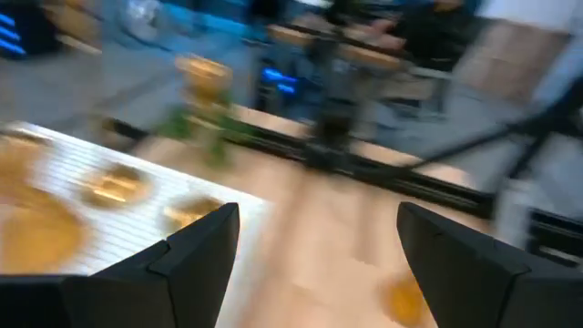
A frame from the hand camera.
In the photo, does the box seen at <138, 240> appear to the left of the hand? Write 1 for yes and 0 for no. Answer: 1
The box seen at <138, 240>: still ahead of the fingertips after they advance 6 centimeters in the direction they face? Write 1 for yes and 0 for no. Answer: 1
In the wrist-mounted camera's picture, how far above or below the tool's aim does the box seen at <138, 240> appear in centimetres? Answer: down 10.4 centimeters
